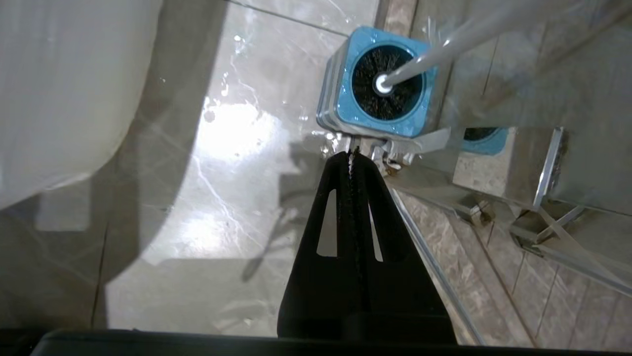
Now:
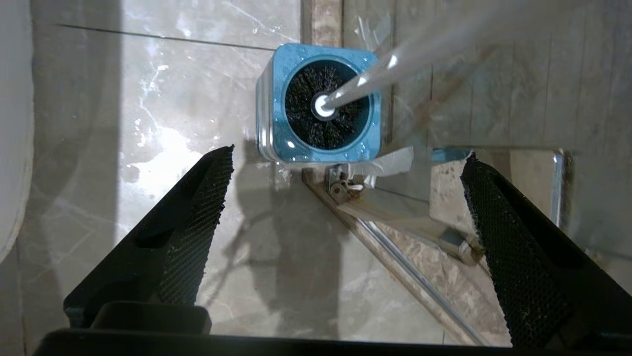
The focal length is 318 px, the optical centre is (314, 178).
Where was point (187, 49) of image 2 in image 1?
[277, 23]
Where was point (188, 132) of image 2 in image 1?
[262, 92]
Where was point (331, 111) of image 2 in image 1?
[388, 88]
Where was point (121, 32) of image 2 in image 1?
[229, 1]
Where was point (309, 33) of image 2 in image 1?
[382, 26]
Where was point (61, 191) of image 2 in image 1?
[157, 118]
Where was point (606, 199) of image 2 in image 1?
[585, 165]
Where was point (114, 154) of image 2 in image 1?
[202, 97]
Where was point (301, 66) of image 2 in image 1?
[372, 47]
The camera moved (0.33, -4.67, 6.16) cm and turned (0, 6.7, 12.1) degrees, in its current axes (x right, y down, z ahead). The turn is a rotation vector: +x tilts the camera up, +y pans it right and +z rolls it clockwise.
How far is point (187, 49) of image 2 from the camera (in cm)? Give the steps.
Match in image 1: (277, 23)
Lens distortion: small
Without the rotation = (277, 23) rotated by (0, -6.7, -12.1) degrees = (206, 34)
Disparity in x = 206 - 187 = 19 px
Pixels from centre = 206 - 314 = -108 px
Depth = (focal length * move right - pixels from centre * move ahead) / disparity = (318 * 0.33 - (-108) * 6.16) / 19 = (104.94 - (-665.28)) / 19 = 770.22 / 19 = 40.5 cm
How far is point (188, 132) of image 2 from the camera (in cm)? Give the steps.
Match in image 1: (262, 92)
Lens distortion: small
Without the rotation = (262, 92) rotated by (0, -6.7, -12.1) degrees = (206, 107)
Disparity in y = 107 - 132 = -25 px
Pixels from centre = 107 - 178 = -71 px
Depth = (focal length * move down - pixels from centre * move ahead) / disparity = (318 * (-4.67) - (-71) * 6.16) / (-25) = (-1485.06 - (-437.36)) / (-25) = -1047.7 / (-25) = 41.9 cm
